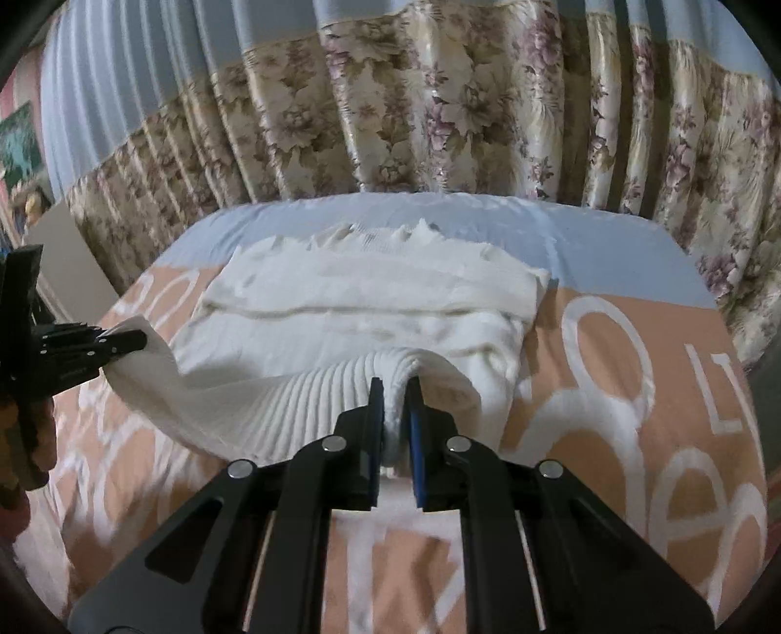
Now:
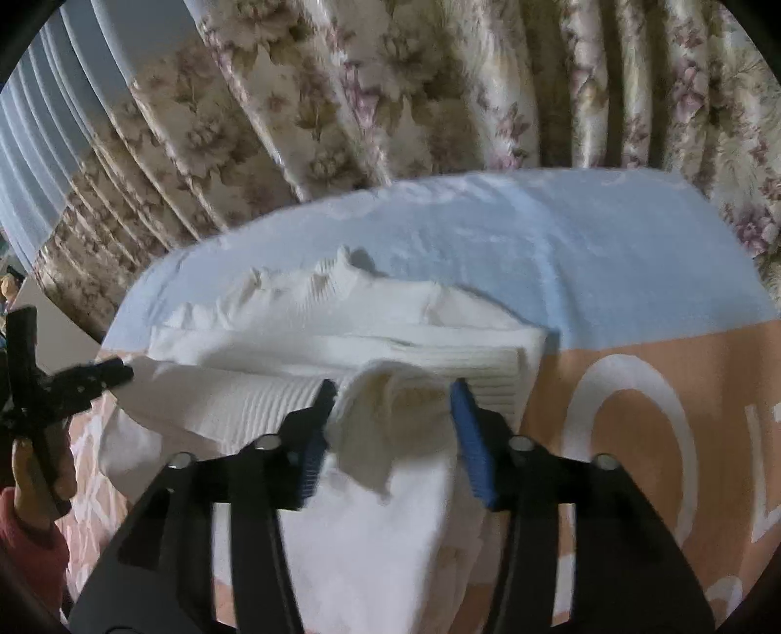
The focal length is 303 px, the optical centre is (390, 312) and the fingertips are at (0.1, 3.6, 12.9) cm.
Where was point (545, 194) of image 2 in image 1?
[556, 215]
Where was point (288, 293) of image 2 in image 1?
[379, 237]
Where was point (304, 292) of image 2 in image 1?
[393, 238]
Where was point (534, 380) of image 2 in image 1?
[543, 295]
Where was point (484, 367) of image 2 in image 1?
[517, 277]
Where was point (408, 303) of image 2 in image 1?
[469, 250]
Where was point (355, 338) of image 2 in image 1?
[436, 261]
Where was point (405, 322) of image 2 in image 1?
[469, 257]
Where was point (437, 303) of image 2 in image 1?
[488, 251]
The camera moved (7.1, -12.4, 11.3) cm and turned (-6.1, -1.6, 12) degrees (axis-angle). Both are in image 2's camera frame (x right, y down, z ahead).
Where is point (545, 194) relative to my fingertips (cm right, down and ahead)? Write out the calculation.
Same point in image 1: (556, 215)
Lens distortion: too large to triangulate
Estimated depth ≈ 26.3 cm
Right of the camera ≈ 15.9 cm
Down from the camera ≈ -12.1 cm
From the fingertips = (right, down, depth) - fingertips = (15.9, -12.1, 26.3) - (0.1, 3.6, 12.9) = (15.8, -15.7, 13.4) cm
Between the fingers? no
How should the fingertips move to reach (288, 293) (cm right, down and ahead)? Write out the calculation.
Same point in image 1: (379, 237)
Lens distortion: small
Corrected for the turn = (379, 237) rotated by (6.1, 1.6, -12) degrees = (368, 205)
Shift in y = 205 - 293 = -88 px
Pixels from centre = 205 - 312 = -107 px
Depth = (focal length · move down - pixels from centre · move ahead) / shift = (303 · (-12.4) - (-107) · 11.3) / (-88) = (-3757.2 - (-1209.1)) / (-88) = -2548.1 / (-88) = 29.0 cm
Right of the camera ≈ -10.2 cm
Down from the camera ≈ -1.9 cm
From the fingertips = (right, down, depth) - fingertips = (-10.2, -1.9, 29.0) - (0.1, 3.6, 12.9) = (-10.3, -5.5, 16.1) cm
Between the fingers? no
